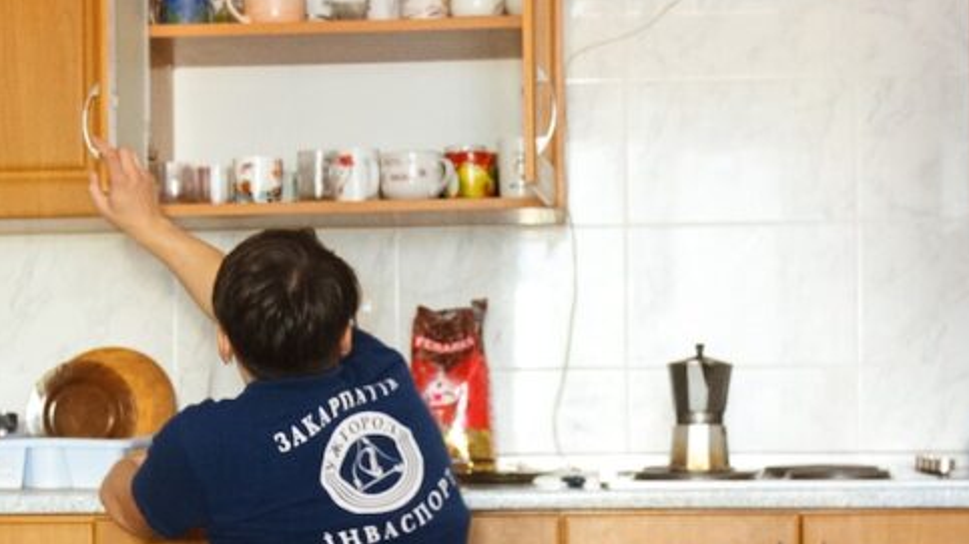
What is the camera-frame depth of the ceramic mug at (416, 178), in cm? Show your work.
Opposite edges: (379, 174), (454, 174)
Physical size across the view ≈ 12.0 cm
Apparent size = 454 − 379 = 75 px
Focal length ≈ 1660 px
Distance = focal length × physical size ÷ apparent size = 1660 × 12.0 ÷ 75 = 265.6 cm
